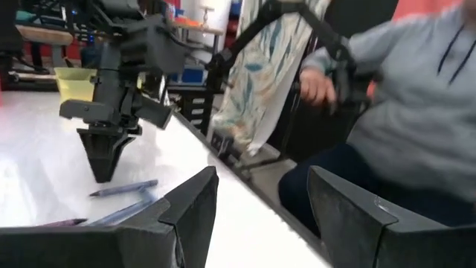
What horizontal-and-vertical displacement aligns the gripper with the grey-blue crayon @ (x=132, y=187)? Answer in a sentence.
Aiming the tool tip at the grey-blue crayon @ (x=132, y=187) without moving forward requires 6.6 in left and 5.2 in down.
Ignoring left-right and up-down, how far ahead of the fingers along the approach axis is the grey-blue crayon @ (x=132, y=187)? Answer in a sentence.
Along the tool axis, the grey-blue crayon @ (x=132, y=187) sits beyond the tool tip by 8.1 in.
